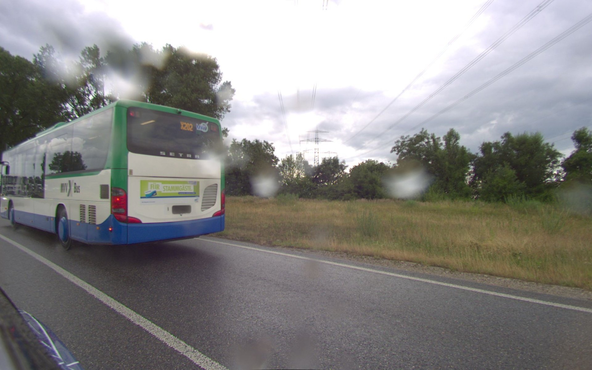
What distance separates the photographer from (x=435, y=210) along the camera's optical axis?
944 inches

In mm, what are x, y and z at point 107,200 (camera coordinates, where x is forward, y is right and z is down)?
(5627, -3360, 288)

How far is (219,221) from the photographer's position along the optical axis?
5.69 metres

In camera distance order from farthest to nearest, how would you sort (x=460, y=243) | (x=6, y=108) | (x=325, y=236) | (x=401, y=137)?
(x=6, y=108)
(x=401, y=137)
(x=325, y=236)
(x=460, y=243)

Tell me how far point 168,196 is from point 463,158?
41165 mm

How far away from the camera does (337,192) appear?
41.0 meters

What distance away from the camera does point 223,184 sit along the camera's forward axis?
576 centimetres

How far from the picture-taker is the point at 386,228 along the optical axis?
44.8ft

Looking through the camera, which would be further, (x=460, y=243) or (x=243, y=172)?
(x=460, y=243)

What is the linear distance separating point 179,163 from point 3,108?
7236 cm

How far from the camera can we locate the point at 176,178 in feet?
16.4

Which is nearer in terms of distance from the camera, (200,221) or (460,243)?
(200,221)

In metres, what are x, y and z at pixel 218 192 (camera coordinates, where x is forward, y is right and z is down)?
(5.68, -1.34, 0.16)

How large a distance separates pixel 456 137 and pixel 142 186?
4367 centimetres

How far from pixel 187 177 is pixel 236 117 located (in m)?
1.65

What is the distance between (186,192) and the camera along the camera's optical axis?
5145 mm

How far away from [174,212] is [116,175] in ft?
4.59

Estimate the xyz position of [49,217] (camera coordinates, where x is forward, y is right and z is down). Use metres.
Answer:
(8.10, -6.38, 0.85)

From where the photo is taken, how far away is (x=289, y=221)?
17.2 metres

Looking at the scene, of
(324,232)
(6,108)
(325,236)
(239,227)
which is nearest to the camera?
(239,227)

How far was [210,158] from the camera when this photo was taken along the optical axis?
18.2ft

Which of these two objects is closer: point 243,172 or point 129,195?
point 129,195

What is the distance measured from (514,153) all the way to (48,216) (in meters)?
43.0
